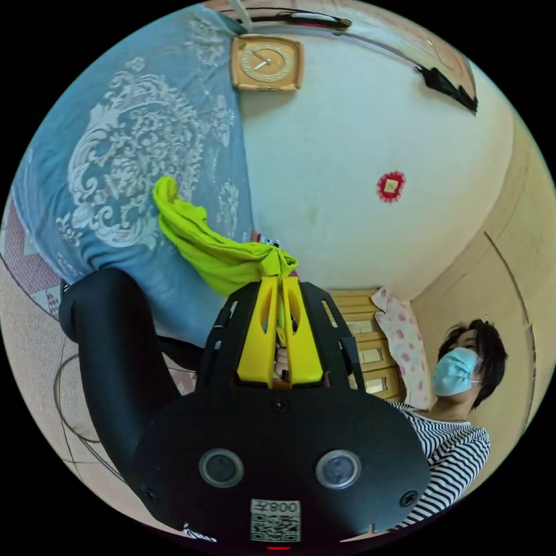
**Question:** How far is the surface at x=370, y=280 from me, looking through this camera? In metres, please. Round it.
**Answer:** From the lens, the surface at x=370, y=280 is about 2.6 metres away.

**Question:** Depth estimate for the surface at x=376, y=327, please. In metres, please. Round it.
**Answer:** The range from the camera to the surface at x=376, y=327 is 2.4 metres.

**Question:** Checking: how far is the surface at x=375, y=390 from the surface at x=370, y=280? In metres, please. Round it.
**Answer:** The distance separating the surface at x=375, y=390 and the surface at x=370, y=280 is roughly 1.8 metres.

**Question:** Need depth of the surface at x=375, y=390 from the camera. In metres, please. Round it.
**Answer:** The camera is separated from the surface at x=375, y=390 by 1.9 metres.

**Question:** how far is it the surface at x=376, y=327 to the surface at x=413, y=270
In metres, please. Round it.
**Answer:** The Euclidean distance from the surface at x=376, y=327 to the surface at x=413, y=270 measures 1.2 metres.

**Question:** For my depth test, please say which of the surface at x=189, y=340 and the surface at x=349, y=274 is the farther object.
**Answer:** Seen from the camera, of the surface at x=189, y=340 and the surface at x=349, y=274 the further one is the surface at x=349, y=274.

**Question:** From the camera's point of view, which is nearer: the surface at x=413, y=270 or the surface at x=304, y=216?
**Answer:** Of the two, the surface at x=413, y=270 and the surface at x=304, y=216, the one nearest the camera is the surface at x=304, y=216.

